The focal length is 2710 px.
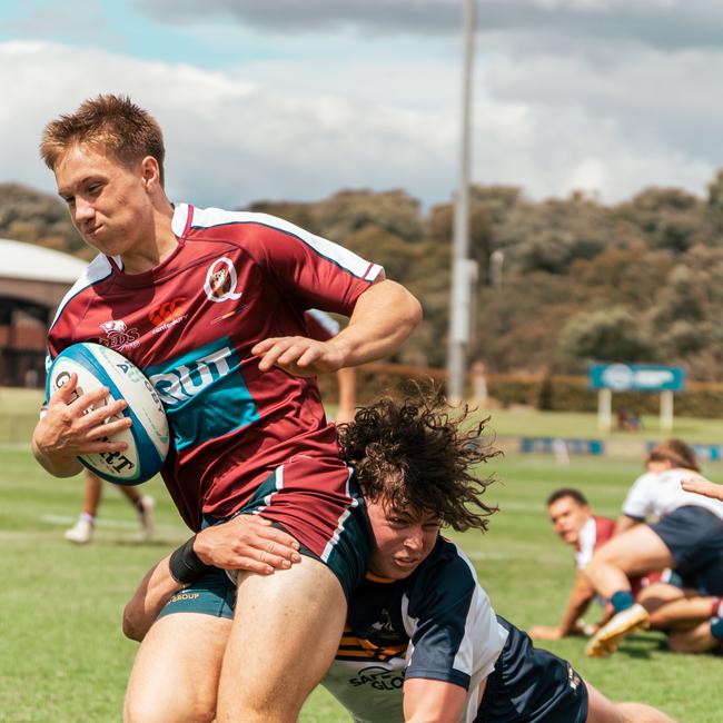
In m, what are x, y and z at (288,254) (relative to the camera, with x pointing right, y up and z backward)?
(-0.23, 0.34, -8.60)

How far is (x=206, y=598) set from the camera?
852 cm

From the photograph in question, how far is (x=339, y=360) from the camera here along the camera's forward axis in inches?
307

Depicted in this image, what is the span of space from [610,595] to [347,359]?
871 cm

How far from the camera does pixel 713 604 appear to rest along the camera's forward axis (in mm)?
16875

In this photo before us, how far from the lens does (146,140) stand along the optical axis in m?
8.55

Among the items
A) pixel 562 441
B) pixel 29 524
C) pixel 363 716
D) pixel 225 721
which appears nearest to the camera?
pixel 225 721

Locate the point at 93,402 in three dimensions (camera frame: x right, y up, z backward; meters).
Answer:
(-0.84, -0.13, -8.54)

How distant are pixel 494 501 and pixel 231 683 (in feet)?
113

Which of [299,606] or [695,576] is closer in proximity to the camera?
[299,606]

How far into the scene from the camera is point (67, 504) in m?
37.0

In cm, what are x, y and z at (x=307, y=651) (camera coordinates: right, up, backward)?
(-16, -83, -779)

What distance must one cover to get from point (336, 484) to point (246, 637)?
85 centimetres

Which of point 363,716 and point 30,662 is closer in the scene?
point 363,716

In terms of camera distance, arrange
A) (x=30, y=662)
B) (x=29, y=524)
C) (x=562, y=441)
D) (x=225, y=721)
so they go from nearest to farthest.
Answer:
(x=225, y=721) → (x=30, y=662) → (x=29, y=524) → (x=562, y=441)

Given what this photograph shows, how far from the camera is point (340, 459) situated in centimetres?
872

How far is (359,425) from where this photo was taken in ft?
30.3

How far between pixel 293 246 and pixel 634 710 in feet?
8.57

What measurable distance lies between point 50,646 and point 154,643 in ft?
25.1

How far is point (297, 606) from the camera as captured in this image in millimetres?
7781

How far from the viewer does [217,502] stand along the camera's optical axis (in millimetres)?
8609

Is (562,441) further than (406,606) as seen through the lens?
Yes

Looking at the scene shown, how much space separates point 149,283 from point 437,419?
1.22 meters
